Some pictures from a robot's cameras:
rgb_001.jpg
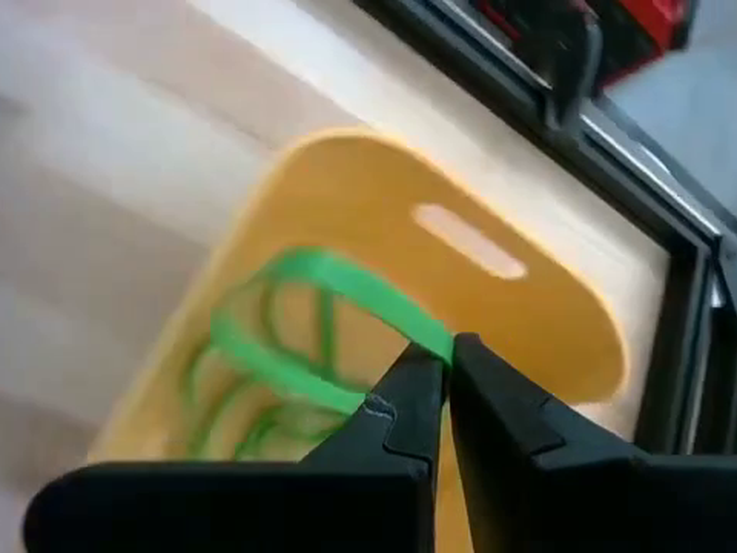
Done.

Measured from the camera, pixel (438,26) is 0.241 meters away.
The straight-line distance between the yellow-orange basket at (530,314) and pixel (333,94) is 0.132 meters.
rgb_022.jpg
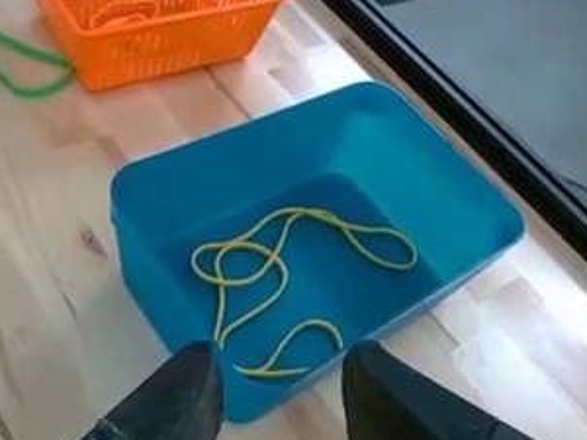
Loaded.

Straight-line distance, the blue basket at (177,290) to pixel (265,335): 0.083 meters.
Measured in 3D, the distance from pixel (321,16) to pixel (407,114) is 0.187 meters.
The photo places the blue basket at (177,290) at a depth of 0.260 meters.
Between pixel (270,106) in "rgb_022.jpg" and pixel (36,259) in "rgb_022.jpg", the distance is 0.196 meters.
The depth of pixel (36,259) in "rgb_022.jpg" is 0.322 meters.
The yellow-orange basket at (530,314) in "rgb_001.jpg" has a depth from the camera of 0.188 meters.
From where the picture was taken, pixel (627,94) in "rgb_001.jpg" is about 1.630 meters away.
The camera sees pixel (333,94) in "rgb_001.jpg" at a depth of 0.230 meters.
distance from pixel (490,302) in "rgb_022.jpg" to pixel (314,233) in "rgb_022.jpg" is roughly 0.113 meters
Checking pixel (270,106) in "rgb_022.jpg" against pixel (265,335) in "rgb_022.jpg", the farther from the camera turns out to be pixel (270,106) in "rgb_022.jpg".
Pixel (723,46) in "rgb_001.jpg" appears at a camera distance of 1.945 meters.
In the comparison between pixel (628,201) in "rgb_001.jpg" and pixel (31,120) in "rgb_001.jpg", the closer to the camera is pixel (31,120) in "rgb_001.jpg".
